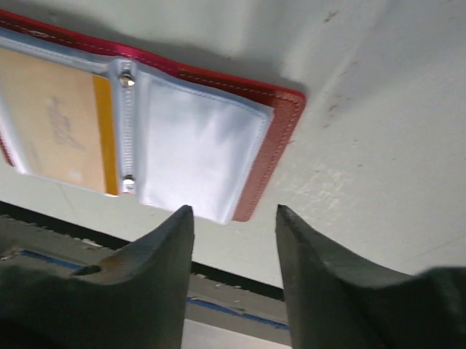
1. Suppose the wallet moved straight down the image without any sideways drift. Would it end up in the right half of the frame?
no
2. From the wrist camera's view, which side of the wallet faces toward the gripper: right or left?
right
